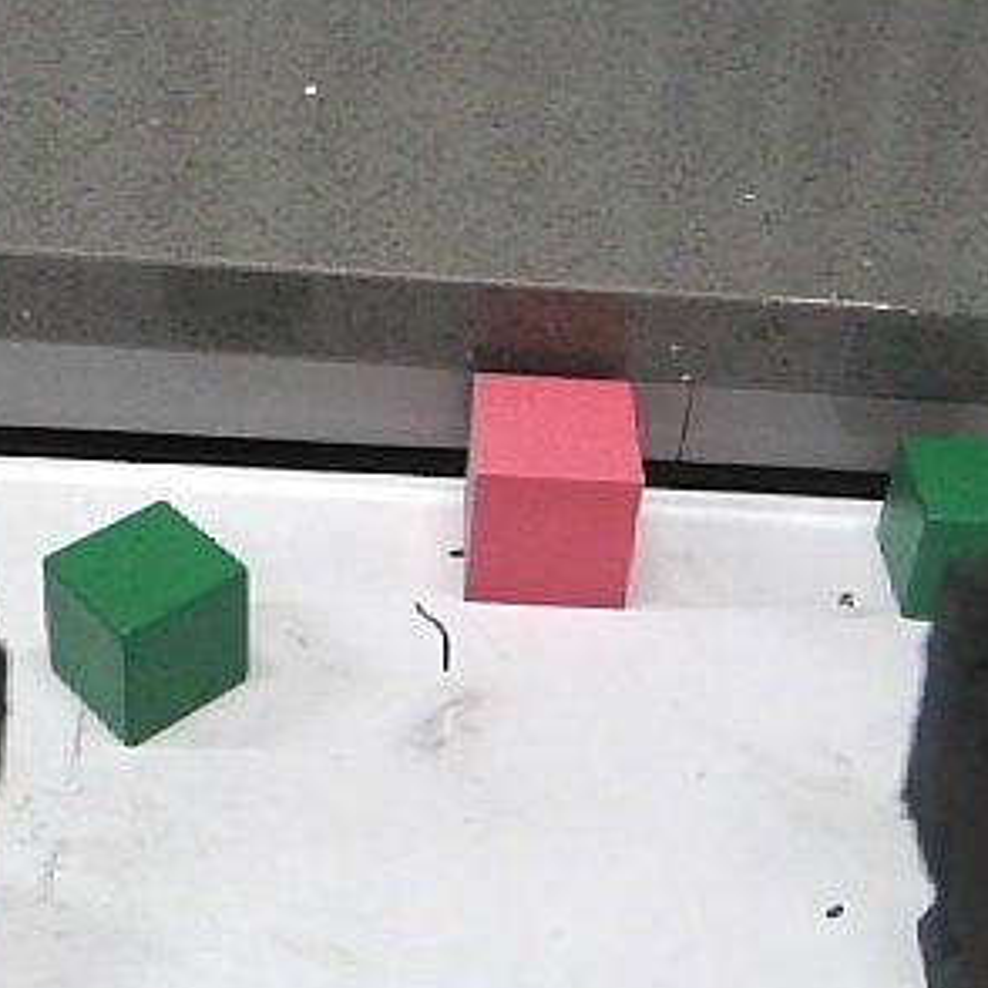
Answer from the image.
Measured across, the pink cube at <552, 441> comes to six centimetres.
